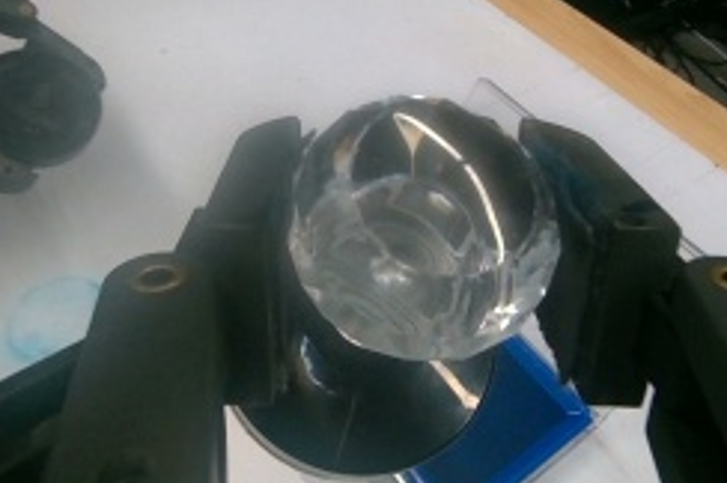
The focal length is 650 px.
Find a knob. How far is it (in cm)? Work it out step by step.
Location: (418, 225)
Opposite edges: (423, 99), (423, 359)
Size in pixels = 359 - 99 = 260 px
Actual size ≈ 3.5 cm
Distance from the camera = focal length × actual size / size in pixels = 650 × 3.5 / 260 = 8.8 cm
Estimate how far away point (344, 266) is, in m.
0.084
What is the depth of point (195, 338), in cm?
6.2
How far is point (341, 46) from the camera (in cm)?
47.2
